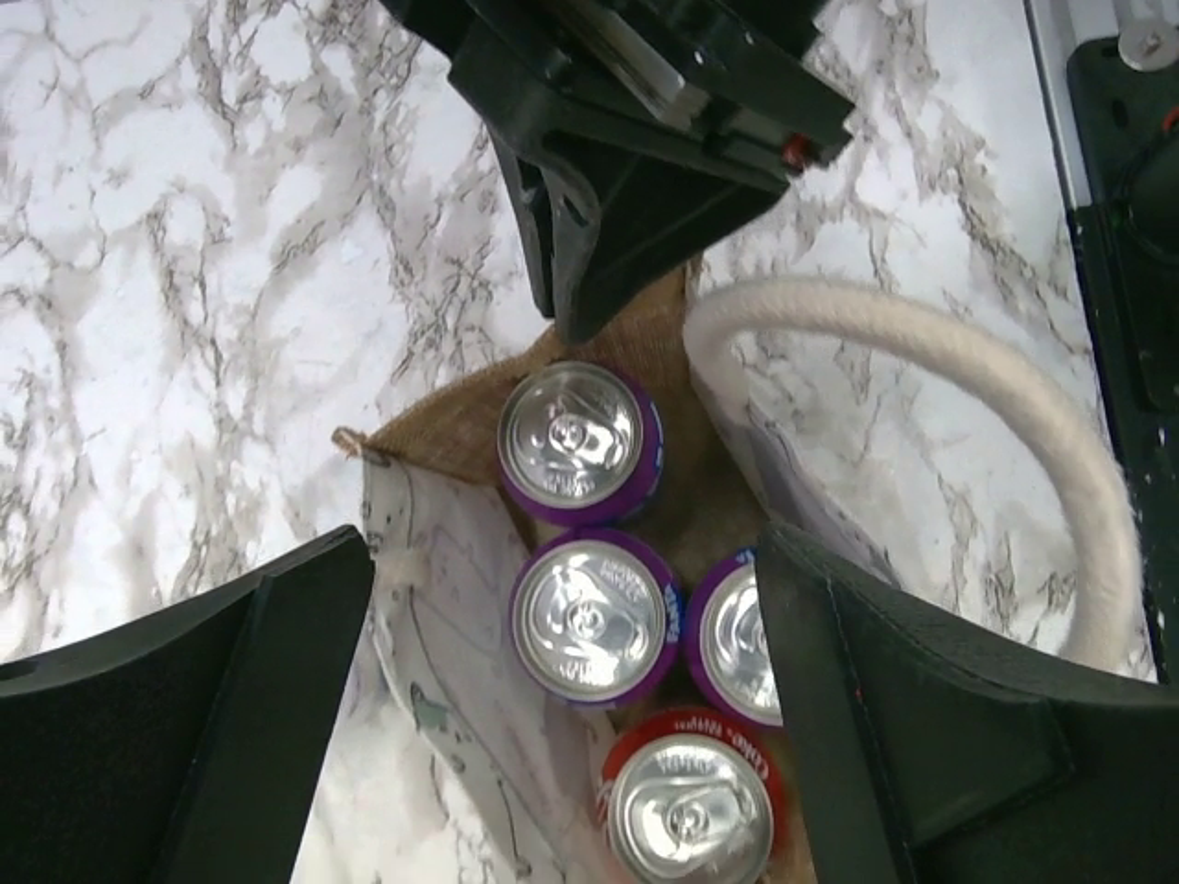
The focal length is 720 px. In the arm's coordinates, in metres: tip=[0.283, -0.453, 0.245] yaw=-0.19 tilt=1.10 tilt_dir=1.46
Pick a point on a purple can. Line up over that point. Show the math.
Purple can: pixel (726, 649)
Going straight down, the gripper lands at: (623, 572)
Offset right in the image ≈ 0.035 m
Offset up in the image ≈ -0.027 m
Image right, in the arm's axes = (cos(yaw), sin(yaw)) = (cos(-0.19), sin(-0.19)) = (0.982, -0.189)
Image up, in the arm's axes = (-sin(yaw), cos(yaw)) = (0.189, 0.982)
Move = offset right × image right + offset up × image up = 0.035 × (0.982, -0.189) + (-0.027) × (0.189, 0.982) = (0.029, -0.033) m
New position = tip + move = (0.283, -0.453) + (0.029, -0.033) = (0.312, -0.486) m
Distance to move = √(0.029² + (-0.033)²) = 0.044 m
Lined up before the move (within 0.02 m)? 0.044 ≥ 0.02, so no
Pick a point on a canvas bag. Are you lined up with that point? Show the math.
Canvas bag: pixel (448, 542)
Going straight down, the gripper lands at: (623, 572)
Offset right in the image ≈ -0.070 m
Offset up in the image ≈ 0.013 m
Image right, in the arm's axes = (cos(yaw), sin(yaw)) = (cos(-0.19), sin(-0.19)) = (0.982, -0.189)
Image up, in the arm's axes = (-sin(yaw), cos(yaw)) = (0.189, 0.982)
Move = offset right × image right + offset up × image up = -0.070 × (0.982, -0.189) + 0.013 × (0.189, 0.982) = (-0.066, 0.026) m
New position = tip + move = (0.283, -0.453) + (-0.066, 0.026) = (0.217, -0.427) m
Distance to move = √((-0.066)² + 0.026²) = 0.071 m
Lined up (within 0.02 m)? 0.071 ≥ 0.02, so no
